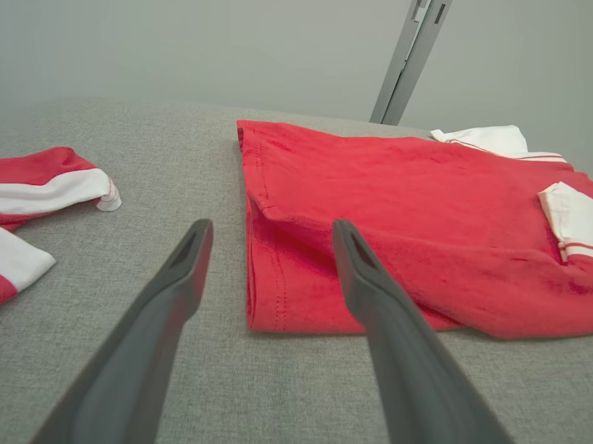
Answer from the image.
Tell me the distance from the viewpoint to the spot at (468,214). The spot at (468,214) sits about 283 millimeters away.
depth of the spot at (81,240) Close to 189 millimeters.
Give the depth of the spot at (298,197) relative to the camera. That's 246 millimeters.
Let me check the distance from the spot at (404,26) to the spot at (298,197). Close to 562 millimeters.
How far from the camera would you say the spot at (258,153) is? 259 millimeters from the camera.
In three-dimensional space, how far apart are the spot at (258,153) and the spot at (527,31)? Best guess: 706 millimeters.
